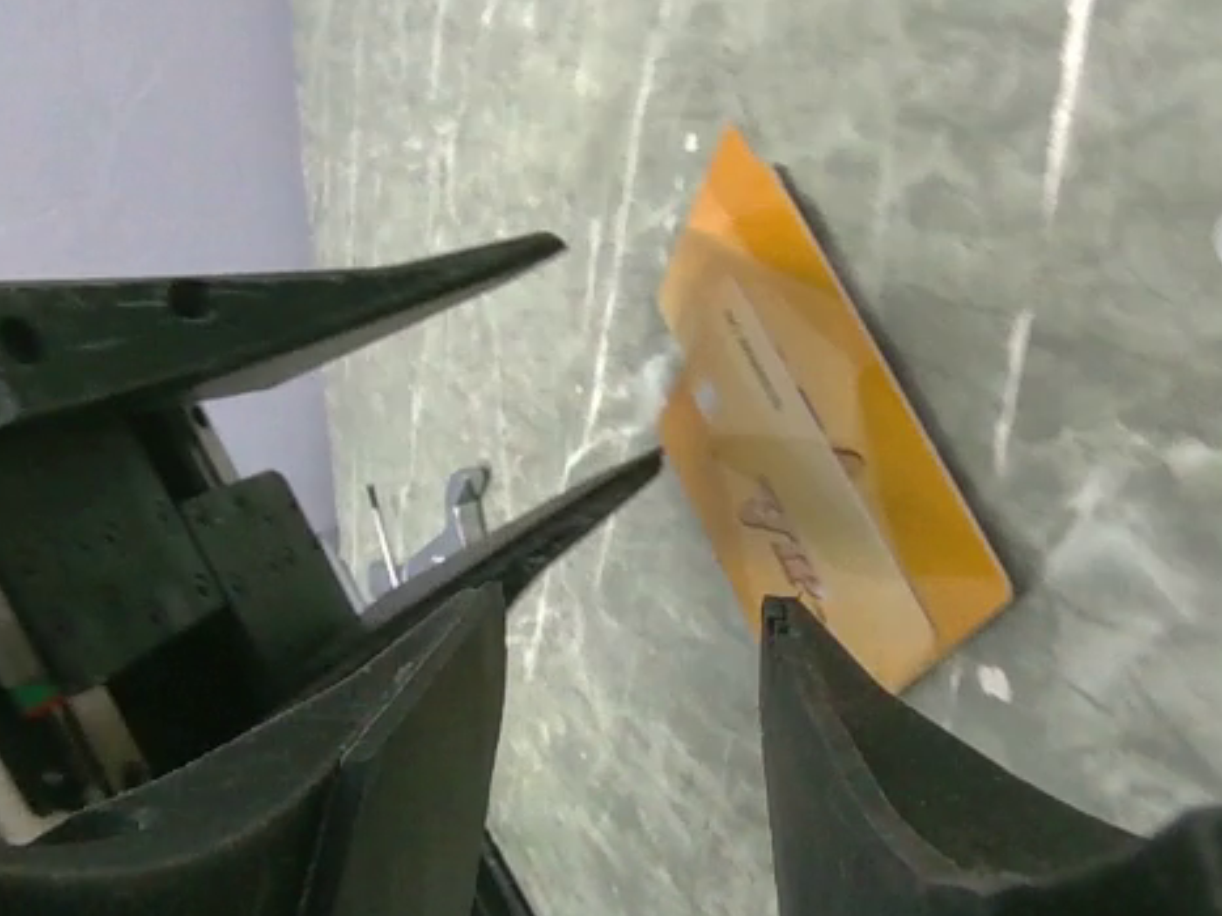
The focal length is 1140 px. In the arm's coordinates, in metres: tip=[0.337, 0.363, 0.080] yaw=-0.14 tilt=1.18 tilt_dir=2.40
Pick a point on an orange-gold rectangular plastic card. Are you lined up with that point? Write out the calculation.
Orange-gold rectangular plastic card: pixel (799, 451)
Going straight down, the gripper lands at: (625, 613)
Offset right in the picture ≈ -0.051 m, ignoring height (the point only appears right of the landing spot because of the viewpoint)
Offset up in the picture ≈ -0.001 m
Picture right, in the arm's axes = (cos(yaw), sin(yaw)) = (cos(-0.14), sin(-0.14)) = (0.990, -0.140)
Picture up, in the arm's axes = (-sin(yaw), cos(yaw)) = (0.140, 0.990)
Move = offset right × picture right + offset up × picture up = -0.051 × (0.990, -0.140) + (-0.001) × (0.140, 0.990) = (-0.051, 0.006) m
Target = tip + move = (0.337, 0.363) + (-0.051, 0.006) = (0.286, 0.369) m
Length of the move = √((-0.051)² + 0.006²) = 0.051 m
Lined up (within 0.02 m)? 0.051 ≥ 0.02, so no
